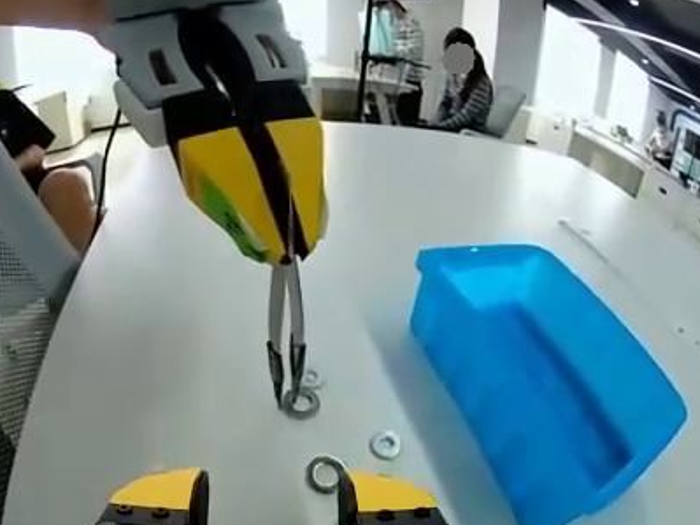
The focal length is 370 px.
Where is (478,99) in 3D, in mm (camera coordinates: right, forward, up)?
(777, 1932, 951)

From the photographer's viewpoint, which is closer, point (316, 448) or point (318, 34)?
point (316, 448)

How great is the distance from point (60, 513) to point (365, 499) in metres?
0.133

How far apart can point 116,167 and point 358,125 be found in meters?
2.502

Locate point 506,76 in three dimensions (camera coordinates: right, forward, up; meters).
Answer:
(1.816, 3.510, 2.075)

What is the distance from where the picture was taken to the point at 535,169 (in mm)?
708

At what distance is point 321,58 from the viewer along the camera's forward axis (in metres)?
3.585

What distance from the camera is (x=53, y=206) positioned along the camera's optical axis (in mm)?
608

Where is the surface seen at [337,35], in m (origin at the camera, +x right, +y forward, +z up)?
(-0.012, 3.477, 2.446)

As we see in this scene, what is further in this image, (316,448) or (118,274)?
(118,274)

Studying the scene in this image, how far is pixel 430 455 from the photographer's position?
0.159 metres

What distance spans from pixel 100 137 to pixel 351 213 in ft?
13.884

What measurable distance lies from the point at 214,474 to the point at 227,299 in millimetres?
124

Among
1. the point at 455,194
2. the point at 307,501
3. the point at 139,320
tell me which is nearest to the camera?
the point at 307,501

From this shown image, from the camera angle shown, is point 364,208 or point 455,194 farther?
point 455,194

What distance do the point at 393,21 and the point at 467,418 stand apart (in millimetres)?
2026

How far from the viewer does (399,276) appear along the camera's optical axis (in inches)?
11.27

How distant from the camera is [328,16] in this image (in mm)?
3365

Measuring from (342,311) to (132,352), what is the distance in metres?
0.134

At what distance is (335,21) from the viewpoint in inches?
133.76

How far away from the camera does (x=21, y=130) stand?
0.698 metres

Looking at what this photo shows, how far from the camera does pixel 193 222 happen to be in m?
0.319

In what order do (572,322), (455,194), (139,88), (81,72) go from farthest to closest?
(81,72), (455,194), (572,322), (139,88)
